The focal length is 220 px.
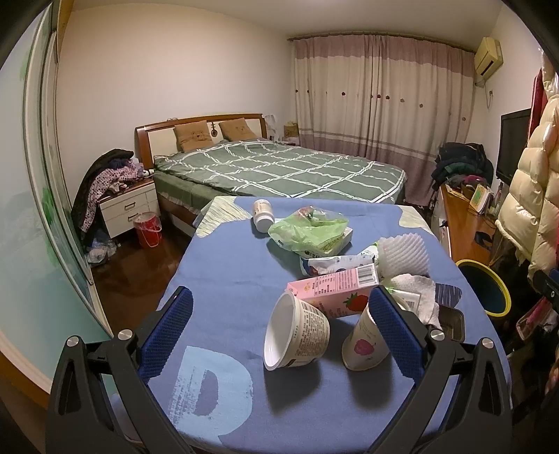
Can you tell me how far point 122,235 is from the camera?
1.716 m

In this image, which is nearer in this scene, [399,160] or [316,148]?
[399,160]

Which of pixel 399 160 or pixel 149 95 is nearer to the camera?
pixel 149 95

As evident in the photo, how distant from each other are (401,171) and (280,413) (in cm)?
237.1

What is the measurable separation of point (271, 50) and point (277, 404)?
12.988 feet

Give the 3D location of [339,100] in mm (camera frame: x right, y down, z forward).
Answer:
(957, -2018, 2799)

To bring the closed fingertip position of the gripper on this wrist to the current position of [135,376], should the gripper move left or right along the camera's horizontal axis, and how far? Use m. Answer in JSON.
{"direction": "left", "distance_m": 0.044}

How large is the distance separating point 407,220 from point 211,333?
578 mm

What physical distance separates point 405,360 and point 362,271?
0.190 metres

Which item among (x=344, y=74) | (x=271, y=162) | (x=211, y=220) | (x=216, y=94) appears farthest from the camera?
(x=344, y=74)

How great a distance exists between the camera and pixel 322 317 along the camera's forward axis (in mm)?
220

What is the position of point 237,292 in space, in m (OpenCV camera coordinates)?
(-0.065, 0.101, 0.338)

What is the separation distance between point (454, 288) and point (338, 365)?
1.008 ft

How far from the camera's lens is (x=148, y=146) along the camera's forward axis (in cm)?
186.2

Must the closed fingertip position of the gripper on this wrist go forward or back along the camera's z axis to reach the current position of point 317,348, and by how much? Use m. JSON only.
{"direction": "forward", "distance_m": 0.068}

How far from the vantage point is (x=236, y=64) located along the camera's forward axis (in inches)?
91.58

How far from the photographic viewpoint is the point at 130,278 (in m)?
1.365

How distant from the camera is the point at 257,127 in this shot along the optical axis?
2991mm

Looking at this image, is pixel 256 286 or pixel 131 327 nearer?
pixel 256 286

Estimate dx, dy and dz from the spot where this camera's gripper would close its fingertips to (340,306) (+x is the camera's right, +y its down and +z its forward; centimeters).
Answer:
(7.8, 6.1, 11.7)

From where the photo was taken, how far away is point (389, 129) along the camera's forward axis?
253.1 cm

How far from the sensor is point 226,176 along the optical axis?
1.504 meters

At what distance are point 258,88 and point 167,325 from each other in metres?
3.484

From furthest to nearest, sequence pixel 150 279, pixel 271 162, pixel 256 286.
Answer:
pixel 271 162 → pixel 150 279 → pixel 256 286

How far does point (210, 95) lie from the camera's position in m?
2.258

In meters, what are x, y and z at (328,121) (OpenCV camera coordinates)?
(0.818, -1.739, 3.060)

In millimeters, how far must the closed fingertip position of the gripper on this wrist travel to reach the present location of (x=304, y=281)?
162
